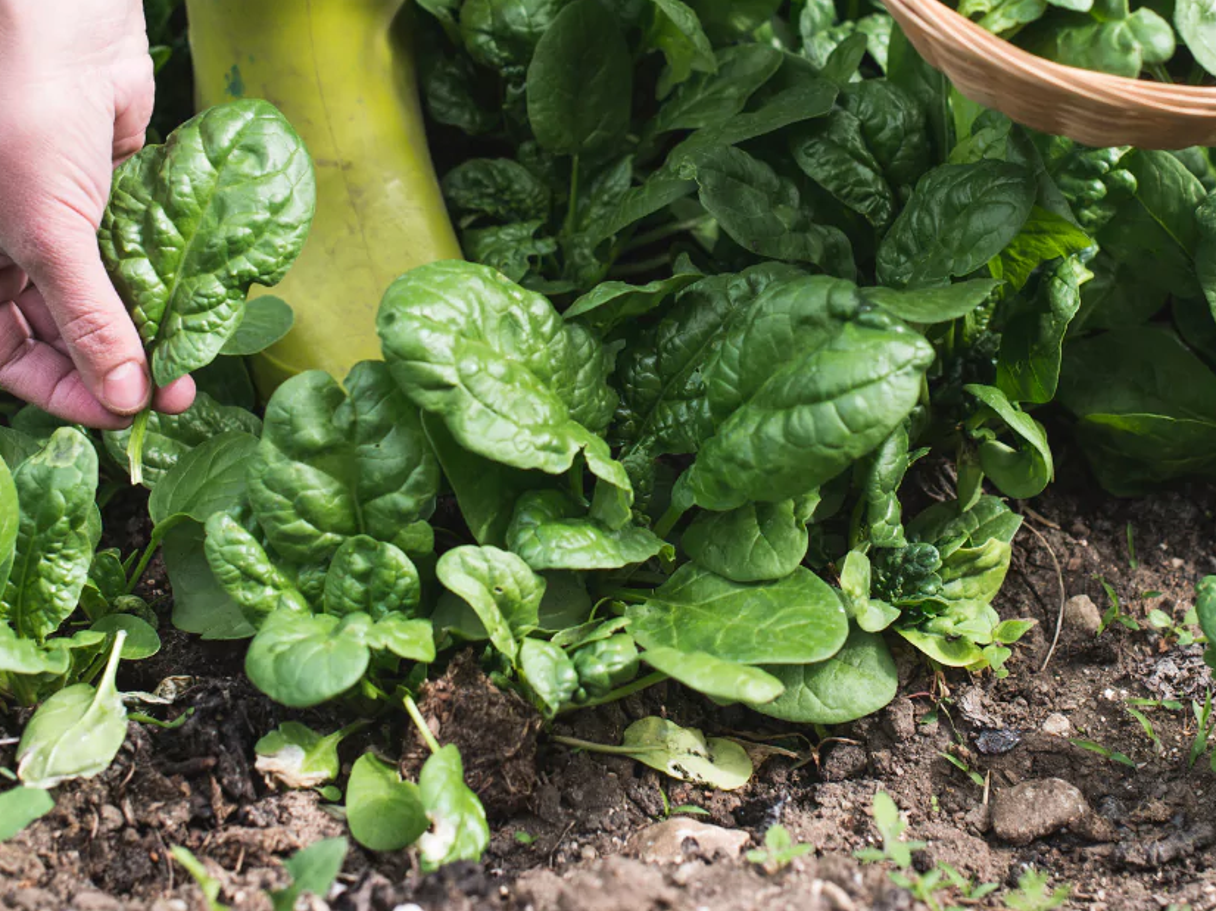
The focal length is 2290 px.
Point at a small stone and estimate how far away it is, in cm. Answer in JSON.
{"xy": [680, 839], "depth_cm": 80.4}
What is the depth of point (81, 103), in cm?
78.5
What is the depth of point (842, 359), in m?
0.780
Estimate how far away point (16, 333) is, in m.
0.857
